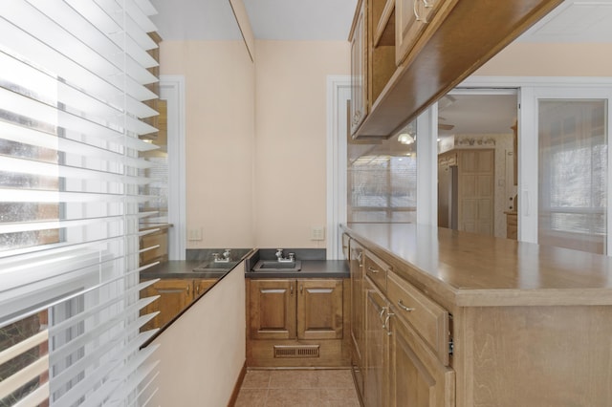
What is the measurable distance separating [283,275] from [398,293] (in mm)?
1409

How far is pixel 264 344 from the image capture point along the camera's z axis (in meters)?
2.37

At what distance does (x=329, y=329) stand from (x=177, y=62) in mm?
2046

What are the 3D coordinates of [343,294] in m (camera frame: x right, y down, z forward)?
(0.29, 0.70, 2.38)

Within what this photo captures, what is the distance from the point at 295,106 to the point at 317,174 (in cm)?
63

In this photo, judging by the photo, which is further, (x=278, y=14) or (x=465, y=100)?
(x=465, y=100)

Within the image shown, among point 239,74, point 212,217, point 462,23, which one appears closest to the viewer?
point 462,23

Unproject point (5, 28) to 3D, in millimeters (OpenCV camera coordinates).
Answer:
(-429, -251, 447)

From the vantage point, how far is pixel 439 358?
75 centimetres

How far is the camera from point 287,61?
108 inches

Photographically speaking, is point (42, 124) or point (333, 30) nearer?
point (42, 124)

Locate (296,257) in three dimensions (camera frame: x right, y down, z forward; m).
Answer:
(-0.08, 0.48, 2.77)

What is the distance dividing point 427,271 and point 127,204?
0.78 m

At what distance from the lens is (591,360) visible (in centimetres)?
67

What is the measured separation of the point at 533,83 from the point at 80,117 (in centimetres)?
326

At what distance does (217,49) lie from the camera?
61.5 inches

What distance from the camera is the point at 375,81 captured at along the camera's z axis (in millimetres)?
1901

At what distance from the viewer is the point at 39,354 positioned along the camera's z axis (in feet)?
1.79

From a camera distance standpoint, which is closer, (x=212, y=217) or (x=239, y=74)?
(x=212, y=217)

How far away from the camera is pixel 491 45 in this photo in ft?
3.84

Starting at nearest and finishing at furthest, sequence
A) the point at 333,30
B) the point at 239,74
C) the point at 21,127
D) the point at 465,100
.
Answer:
the point at 21,127 < the point at 239,74 < the point at 333,30 < the point at 465,100

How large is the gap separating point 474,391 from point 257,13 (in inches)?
104

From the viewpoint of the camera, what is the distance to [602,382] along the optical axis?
26.5 inches
